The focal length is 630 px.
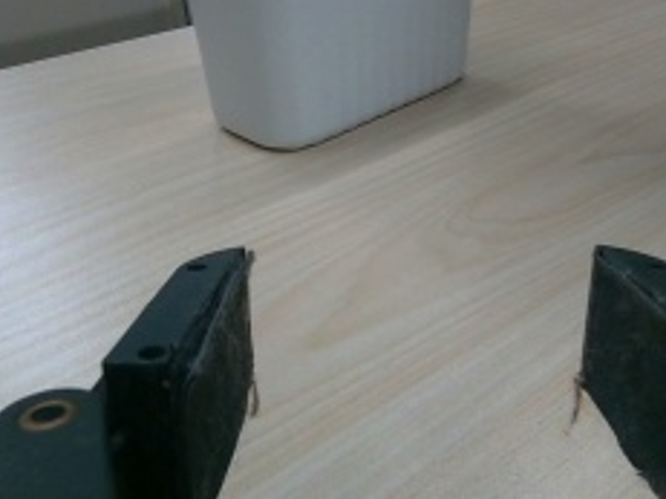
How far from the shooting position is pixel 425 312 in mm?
195

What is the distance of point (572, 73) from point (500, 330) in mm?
231

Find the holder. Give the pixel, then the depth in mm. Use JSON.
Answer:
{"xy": [327, 10], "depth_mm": 261}

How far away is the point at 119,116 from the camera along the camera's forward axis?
33.6 cm

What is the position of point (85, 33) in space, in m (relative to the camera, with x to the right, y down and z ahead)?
(-0.589, -0.516, 1.520)

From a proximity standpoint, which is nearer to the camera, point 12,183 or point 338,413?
point 338,413

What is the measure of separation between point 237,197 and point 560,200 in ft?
0.43

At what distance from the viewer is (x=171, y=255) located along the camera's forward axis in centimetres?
22.9

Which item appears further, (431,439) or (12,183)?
(12,183)

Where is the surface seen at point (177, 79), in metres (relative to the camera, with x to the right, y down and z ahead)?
(-0.092, -0.102, 0.379)

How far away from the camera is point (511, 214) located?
0.778 feet

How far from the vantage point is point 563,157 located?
274mm

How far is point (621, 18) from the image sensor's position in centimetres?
43.9

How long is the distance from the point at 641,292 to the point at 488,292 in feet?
0.39

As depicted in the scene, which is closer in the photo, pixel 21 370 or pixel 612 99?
pixel 21 370

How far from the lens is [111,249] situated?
0.23 m

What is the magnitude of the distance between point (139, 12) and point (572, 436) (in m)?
1.65

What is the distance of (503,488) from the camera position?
0.14 meters
